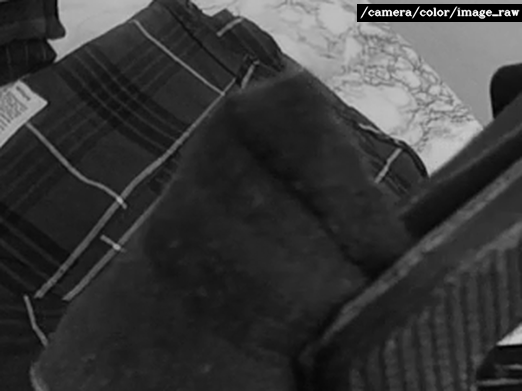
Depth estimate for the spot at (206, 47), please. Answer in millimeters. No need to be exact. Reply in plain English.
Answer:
406mm.
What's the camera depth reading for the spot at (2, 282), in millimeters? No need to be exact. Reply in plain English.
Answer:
That's 260mm.
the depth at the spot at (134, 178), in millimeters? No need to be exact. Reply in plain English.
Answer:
323mm, roughly.
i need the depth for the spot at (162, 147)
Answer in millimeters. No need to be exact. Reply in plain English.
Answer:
About 344mm from the camera.
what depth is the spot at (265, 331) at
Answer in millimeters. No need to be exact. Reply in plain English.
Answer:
Somewhere near 45mm.
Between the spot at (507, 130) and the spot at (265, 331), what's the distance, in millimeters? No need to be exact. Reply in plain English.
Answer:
I get 39mm.
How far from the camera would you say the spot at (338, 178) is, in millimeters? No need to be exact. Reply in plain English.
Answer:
The depth is 46mm.
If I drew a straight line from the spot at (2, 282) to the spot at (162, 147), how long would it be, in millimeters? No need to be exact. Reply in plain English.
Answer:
About 132mm.
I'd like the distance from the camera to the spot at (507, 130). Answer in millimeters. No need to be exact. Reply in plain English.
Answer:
Roughly 62mm from the viewpoint.
